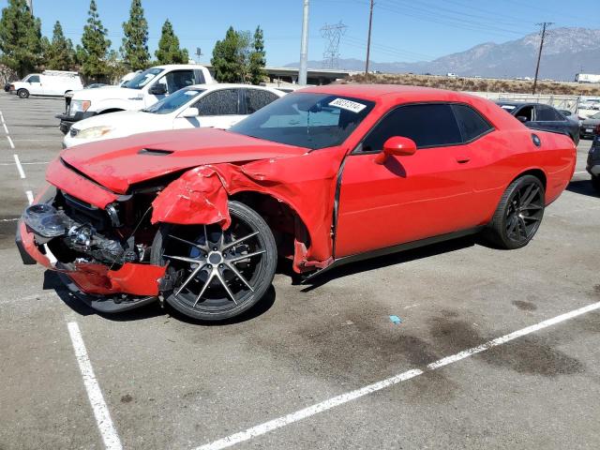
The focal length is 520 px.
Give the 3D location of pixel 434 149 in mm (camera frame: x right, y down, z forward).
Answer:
(1195, -671, 4582)

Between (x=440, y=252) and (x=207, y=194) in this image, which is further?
(x=440, y=252)

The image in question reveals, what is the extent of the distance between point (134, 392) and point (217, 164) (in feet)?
4.94

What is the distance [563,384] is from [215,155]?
2.67 meters

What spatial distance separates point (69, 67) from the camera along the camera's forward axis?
57750 mm

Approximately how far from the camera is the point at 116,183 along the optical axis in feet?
10.6

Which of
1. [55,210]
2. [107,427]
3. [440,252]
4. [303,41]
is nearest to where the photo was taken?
[107,427]

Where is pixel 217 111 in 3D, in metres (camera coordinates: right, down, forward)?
(-1.38, -1.89, 8.57)

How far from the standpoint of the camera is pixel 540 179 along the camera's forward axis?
5746 mm

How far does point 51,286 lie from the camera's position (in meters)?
4.18

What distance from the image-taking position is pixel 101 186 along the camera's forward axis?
11.0 feet

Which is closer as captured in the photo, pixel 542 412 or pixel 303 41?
pixel 542 412

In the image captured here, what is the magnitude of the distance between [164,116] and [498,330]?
247 inches

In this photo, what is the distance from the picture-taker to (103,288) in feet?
10.6

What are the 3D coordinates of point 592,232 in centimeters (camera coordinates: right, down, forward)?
(386, 9, 680)

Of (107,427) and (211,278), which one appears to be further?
(211,278)

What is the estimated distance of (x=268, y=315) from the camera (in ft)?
12.6

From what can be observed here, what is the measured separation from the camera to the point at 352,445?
8.17 ft

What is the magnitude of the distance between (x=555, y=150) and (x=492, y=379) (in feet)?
11.7

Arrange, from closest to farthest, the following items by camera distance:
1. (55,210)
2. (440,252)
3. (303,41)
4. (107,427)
(107,427) < (55,210) < (440,252) < (303,41)

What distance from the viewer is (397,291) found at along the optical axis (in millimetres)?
4465

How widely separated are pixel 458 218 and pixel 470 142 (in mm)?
737

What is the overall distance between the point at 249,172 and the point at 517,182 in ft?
10.5
